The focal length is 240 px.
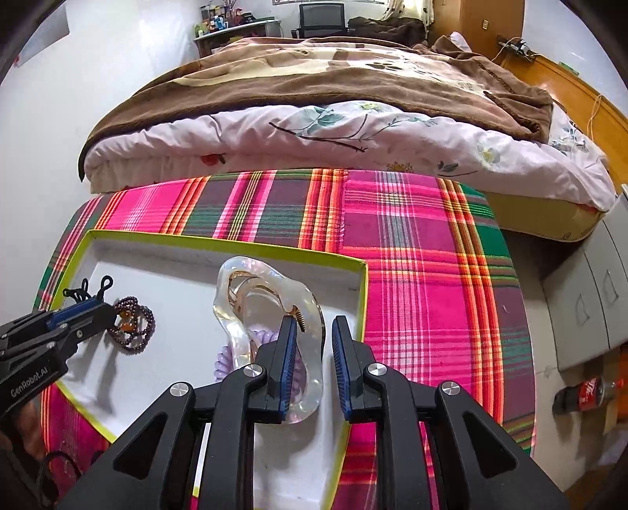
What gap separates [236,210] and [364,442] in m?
0.207

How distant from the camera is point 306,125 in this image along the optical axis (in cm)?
40.9

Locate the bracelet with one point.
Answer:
(134,326)

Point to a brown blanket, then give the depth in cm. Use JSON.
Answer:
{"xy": [314, 79], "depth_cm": 51.8}

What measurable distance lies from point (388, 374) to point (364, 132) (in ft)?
1.414

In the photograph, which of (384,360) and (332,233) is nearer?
(384,360)

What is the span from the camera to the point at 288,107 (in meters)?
0.427

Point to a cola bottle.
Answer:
[589,394]

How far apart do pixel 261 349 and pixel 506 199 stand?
0.629 meters

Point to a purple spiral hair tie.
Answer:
(224, 361)

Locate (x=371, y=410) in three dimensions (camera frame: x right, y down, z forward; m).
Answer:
(0.019, 0.047, 0.065)

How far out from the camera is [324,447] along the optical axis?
0.109 meters

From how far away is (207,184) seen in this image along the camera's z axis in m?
0.231

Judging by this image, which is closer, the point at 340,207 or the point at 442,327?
the point at 442,327

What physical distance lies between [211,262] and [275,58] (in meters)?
0.903

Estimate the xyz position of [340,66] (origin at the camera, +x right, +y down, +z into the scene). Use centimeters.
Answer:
(9.5, -66.4, 61.1)

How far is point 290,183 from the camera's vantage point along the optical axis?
0.221m

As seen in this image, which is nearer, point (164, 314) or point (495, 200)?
point (164, 314)

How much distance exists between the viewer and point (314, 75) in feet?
1.740

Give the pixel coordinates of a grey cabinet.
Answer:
[589, 298]

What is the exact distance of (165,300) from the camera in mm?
162

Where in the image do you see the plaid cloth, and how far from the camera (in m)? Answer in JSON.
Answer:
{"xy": [412, 255], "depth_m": 0.173}

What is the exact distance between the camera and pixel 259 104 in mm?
445
